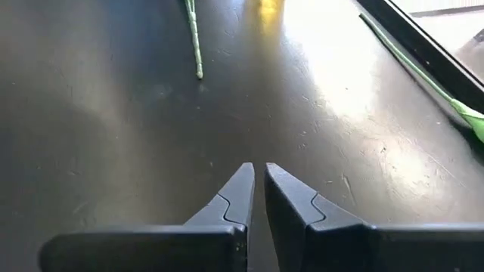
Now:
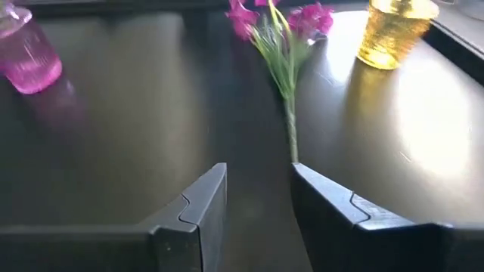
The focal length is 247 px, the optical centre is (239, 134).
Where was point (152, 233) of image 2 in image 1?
on the gripper
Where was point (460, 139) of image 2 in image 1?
[331, 33]
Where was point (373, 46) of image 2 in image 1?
out of view
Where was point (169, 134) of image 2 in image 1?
[67, 35]
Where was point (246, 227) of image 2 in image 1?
[156, 104]
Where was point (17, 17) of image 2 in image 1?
out of view
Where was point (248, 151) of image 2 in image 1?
[153, 47]
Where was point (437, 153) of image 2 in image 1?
[314, 42]
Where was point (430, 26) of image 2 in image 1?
out of view
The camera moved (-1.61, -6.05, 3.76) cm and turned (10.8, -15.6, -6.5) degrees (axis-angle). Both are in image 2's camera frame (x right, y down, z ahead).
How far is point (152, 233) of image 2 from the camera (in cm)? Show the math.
Match in image 1: it moves with the camera, so can't triangulate
Estimated depth ≈ 3.4 cm
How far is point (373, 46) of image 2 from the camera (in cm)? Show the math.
Match in image 1: out of view, so can't triangulate
Estimated depth ≈ 31.8 cm
